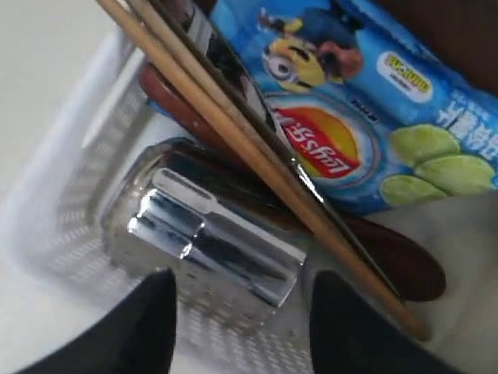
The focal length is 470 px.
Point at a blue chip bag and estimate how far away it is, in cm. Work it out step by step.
Pixel: (386, 127)
Endpoints: (217, 4), (482, 192)
Size in the image = sqrt((482 - 217)^2 + (192 - 4)^2) = 325 px
Physical size: about 11.2 cm
Distance = focal length * physical size / size in the image = 470 * 11.2 / 325 = 16.2 cm
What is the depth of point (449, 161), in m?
0.157
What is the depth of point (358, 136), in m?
0.167
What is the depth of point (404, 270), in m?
0.221
